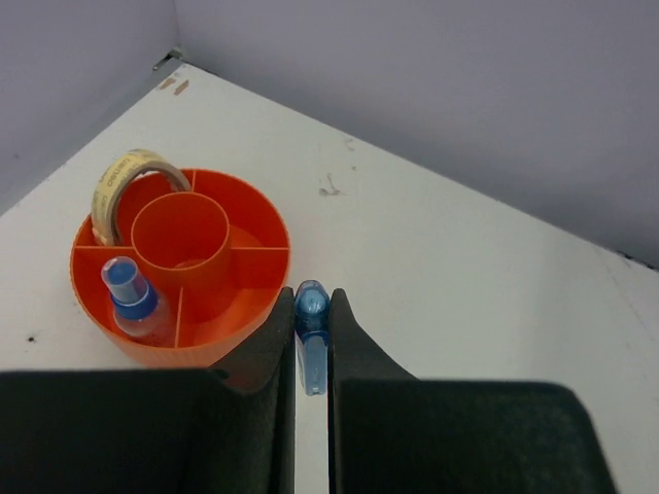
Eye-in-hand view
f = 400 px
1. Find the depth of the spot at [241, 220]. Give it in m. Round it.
It's roughly 0.34 m from the lens.
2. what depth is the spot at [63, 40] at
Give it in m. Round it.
Estimated at 0.39 m.
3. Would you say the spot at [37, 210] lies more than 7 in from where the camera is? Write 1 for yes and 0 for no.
1
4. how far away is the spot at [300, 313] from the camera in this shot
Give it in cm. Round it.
About 13 cm.
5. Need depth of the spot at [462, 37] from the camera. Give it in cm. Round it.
It's 41 cm away.
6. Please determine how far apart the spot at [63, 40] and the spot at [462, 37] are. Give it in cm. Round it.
My estimate is 40 cm.
